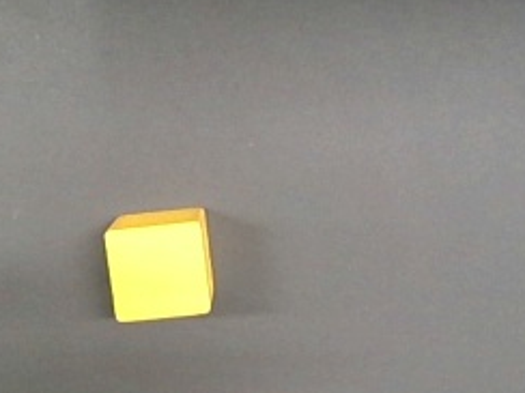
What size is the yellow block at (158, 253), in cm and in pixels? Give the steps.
True span ≈ 5.5 cm
Endpoints: (154, 213), (165, 318)
Apparent span = √((165 - 154)² + (318 - 213)²) = 106 px
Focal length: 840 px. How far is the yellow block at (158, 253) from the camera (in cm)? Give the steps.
Depth = focal length × true span / apparent span = 840 × 5.5 / 106 = 43.6 cm
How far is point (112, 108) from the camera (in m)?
0.466
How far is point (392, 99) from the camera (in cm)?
46.3
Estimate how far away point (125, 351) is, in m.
0.493
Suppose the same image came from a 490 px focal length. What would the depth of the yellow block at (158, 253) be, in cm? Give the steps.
Depth = focal length × true span / apparent span = 490 × 5.5 / 106 = 25.4 cm
